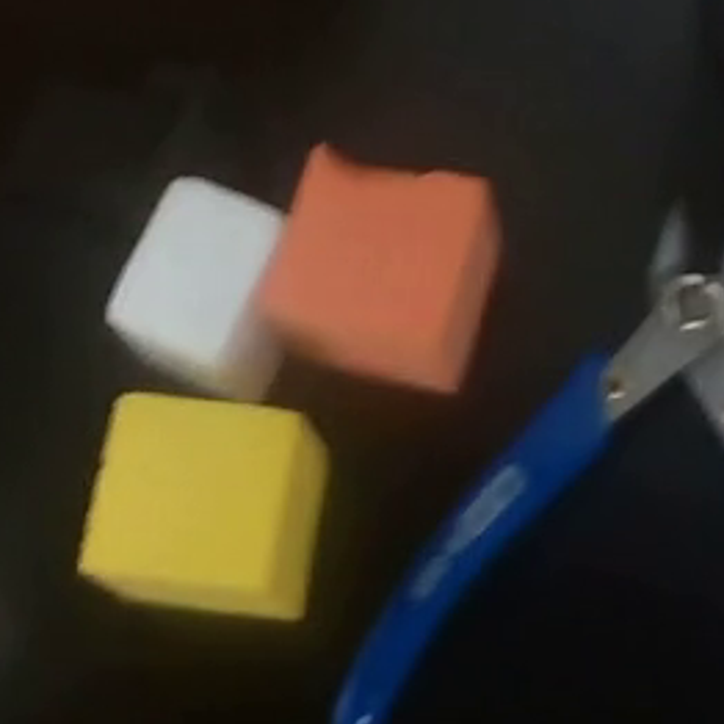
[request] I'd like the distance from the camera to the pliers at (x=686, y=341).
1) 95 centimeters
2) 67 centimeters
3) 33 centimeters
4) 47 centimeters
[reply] 3)
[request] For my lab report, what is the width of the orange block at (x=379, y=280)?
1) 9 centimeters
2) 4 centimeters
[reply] 2)
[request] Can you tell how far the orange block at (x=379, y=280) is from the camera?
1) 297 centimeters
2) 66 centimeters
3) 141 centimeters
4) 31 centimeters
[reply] 4)
